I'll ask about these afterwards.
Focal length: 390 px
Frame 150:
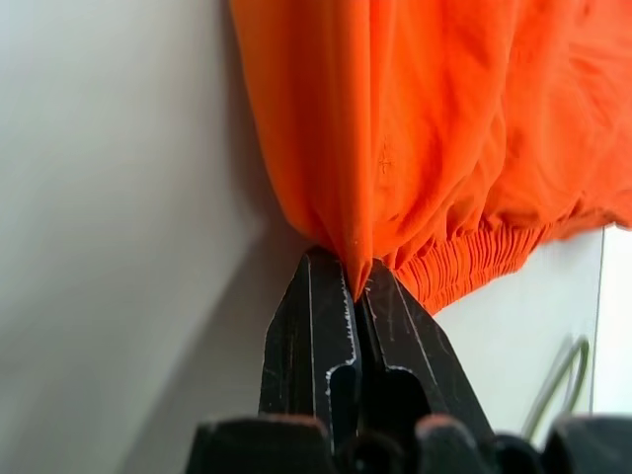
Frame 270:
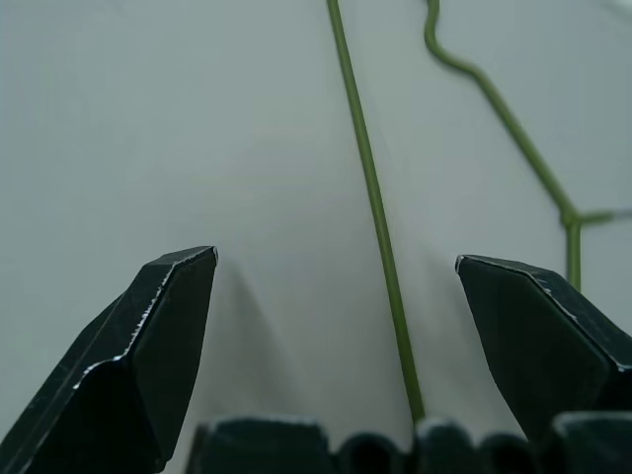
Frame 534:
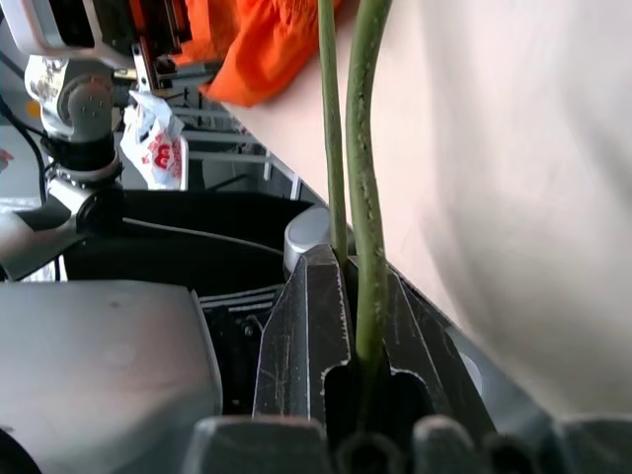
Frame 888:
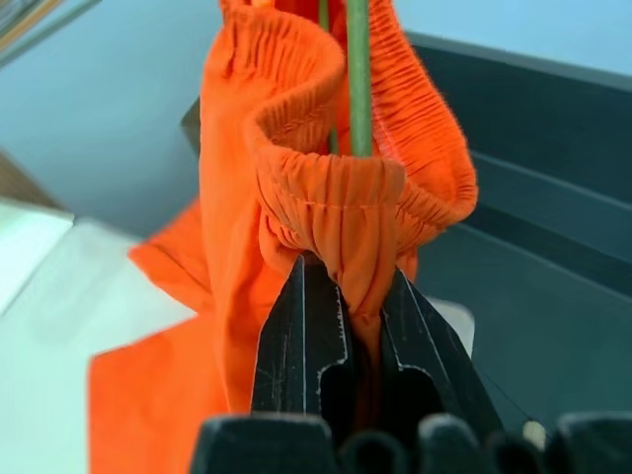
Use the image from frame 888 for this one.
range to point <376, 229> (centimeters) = 6
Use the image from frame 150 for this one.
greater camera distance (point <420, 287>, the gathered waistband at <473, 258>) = gathered waistband at <473, 258>
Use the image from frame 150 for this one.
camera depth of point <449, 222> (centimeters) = 12
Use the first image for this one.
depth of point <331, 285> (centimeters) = 7
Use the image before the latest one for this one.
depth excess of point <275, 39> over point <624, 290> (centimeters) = 11
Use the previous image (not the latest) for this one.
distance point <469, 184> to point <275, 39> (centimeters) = 13
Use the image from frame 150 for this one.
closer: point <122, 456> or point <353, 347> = point <353, 347>
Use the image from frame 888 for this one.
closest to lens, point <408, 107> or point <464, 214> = point <464, 214>
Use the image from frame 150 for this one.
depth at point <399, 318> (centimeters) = 7
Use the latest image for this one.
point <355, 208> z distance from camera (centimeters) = 6
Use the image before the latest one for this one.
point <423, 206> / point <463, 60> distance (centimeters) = 5
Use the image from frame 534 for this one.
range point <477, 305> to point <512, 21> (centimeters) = 8
